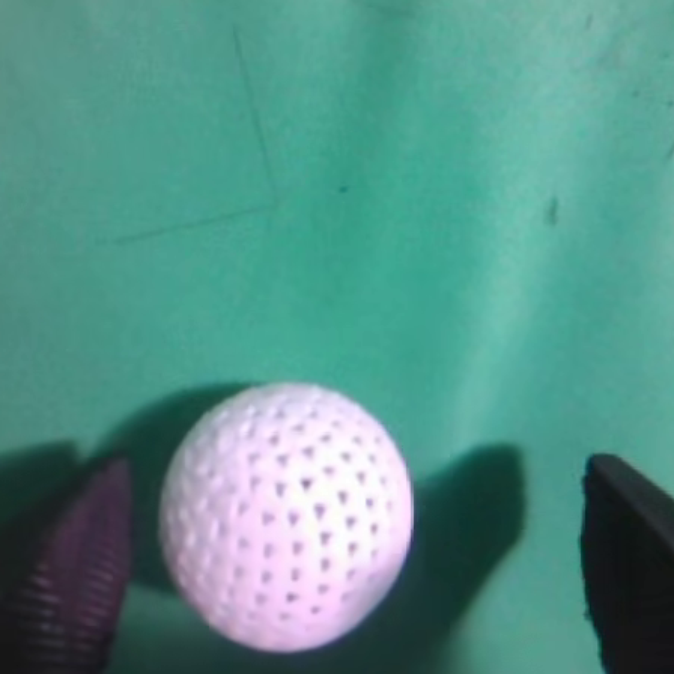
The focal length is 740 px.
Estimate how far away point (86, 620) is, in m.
0.097
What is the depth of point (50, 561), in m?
0.086
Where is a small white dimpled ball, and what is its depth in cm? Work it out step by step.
Location: (288, 510)
Opposite edges: (194, 607), (378, 423)
Apparent size = sqrt((378 - 194)^2 + (607 - 423)^2) = 260 px
True size ≈ 4.0 cm
Distance from the camera = focal length * true size / apparent size = 740 * 4.0 / 260 = 11.4 cm
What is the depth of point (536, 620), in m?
0.155
